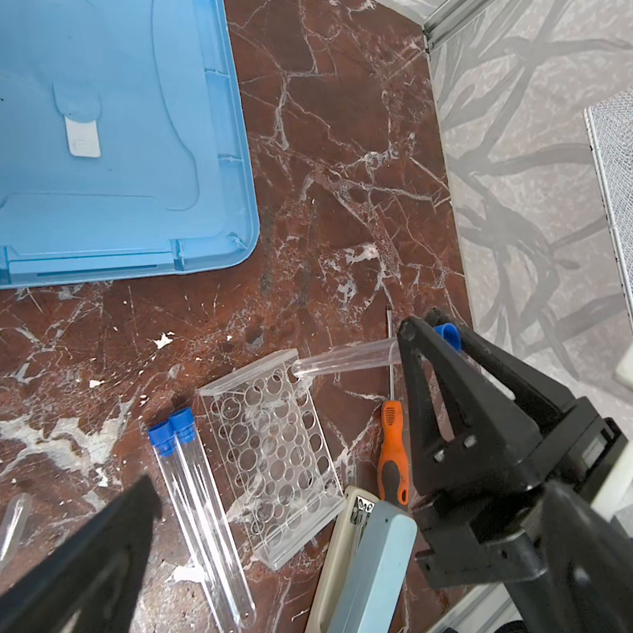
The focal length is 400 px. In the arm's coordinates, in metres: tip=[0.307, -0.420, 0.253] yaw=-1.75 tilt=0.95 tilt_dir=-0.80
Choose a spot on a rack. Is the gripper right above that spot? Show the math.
Rack: at (271, 456)
Spot straight below the gripper: (120, 436)
Offset right in the image ≈ 0.116 m
Offset up in the image ≈ -0.022 m
Image right, in the arm's axes = (cos(yaw), sin(yaw)) = (cos(-1.75), sin(-1.75)) = (-0.178, -0.984)
Image up, in the arm's axes = (-sin(yaw), cos(yaw)) = (0.984, -0.178)
Move = offset right × image right + offset up × image up = 0.116 × (-0.178, -0.984) + (-0.022) × (0.984, -0.178) = (-0.042, -0.110) m
Goal = tip + move = (0.307, -0.420) + (-0.042, -0.110) = (0.265, -0.530) m
Distance to move = √((-0.042)² + (-0.110)²) = 0.118 m
Lined up (within 0.02 m)? 0.118 ≥ 0.02, so no
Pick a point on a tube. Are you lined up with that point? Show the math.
Tube: at (345, 359)
Spot straight below the gripper: (120, 436)
Offset right in the image ≈ 0.195 m
Offset up in the image ≈ 0.057 m
Image right, in the arm's axes = (cos(yaw), sin(yaw)) = (cos(-1.75), sin(-1.75)) = (-0.178, -0.984)
Image up, in the arm's axes = (-sin(yaw), cos(yaw)) = (0.984, -0.178)
Move = offset right × image right + offset up × image up = 0.195 × (-0.178, -0.984) + 0.057 × (0.984, -0.178) = (0.021, -0.202) m
Goal = tip + move = (0.307, -0.420) + (0.021, -0.202) = (0.328, -0.622) m
Distance to move = √(0.021² + (-0.202)²) = 0.203 m
Lined up (within 0.02 m)? 0.203 ≥ 0.02, so no
